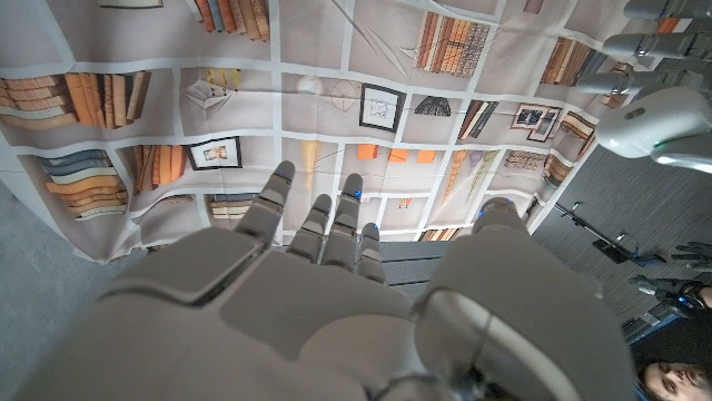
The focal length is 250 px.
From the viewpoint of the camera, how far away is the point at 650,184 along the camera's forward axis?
53.40 inches

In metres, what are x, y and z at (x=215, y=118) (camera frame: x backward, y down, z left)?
(-0.516, -0.174, 0.303)

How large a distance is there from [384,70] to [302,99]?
0.201 metres

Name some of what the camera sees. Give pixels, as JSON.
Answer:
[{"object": "person", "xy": [673, 379]}, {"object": "case", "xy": [664, 124]}]

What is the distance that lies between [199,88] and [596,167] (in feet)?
6.770

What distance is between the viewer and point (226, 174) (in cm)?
62.6

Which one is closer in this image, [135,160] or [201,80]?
[201,80]

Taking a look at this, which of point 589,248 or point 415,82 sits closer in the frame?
point 415,82

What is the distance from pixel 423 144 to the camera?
714 mm

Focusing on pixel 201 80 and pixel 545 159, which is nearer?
pixel 201 80

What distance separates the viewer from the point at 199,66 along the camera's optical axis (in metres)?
0.472

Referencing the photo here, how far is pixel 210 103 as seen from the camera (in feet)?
1.634

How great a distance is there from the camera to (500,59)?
2.080 ft

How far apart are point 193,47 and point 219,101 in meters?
0.092

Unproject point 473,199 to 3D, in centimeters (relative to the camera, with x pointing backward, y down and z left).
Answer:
(-89.6, -3.1, -40.9)

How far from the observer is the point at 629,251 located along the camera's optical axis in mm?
1483

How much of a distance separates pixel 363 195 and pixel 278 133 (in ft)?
0.979

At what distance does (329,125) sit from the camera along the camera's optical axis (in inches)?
23.81
